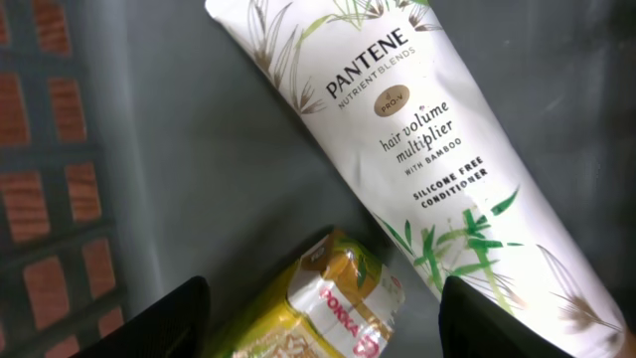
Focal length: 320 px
**Question:** Which way, and how far, should the hand shift sideways to be centered on the white tube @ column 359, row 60? Answer in cm. Return JSON. Use signs: + is right.
**Answer:** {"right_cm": 1.5}

**Question:** The white tube: still ahead of the fingertips after they advance 3 cm in the direction they face? Return JSON.
**Answer:** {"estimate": true}

**Question:** vertical gripper-frame offset to the white tube? Answer in cm. Return JSON. Positive means down.
**Answer:** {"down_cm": -6.0}

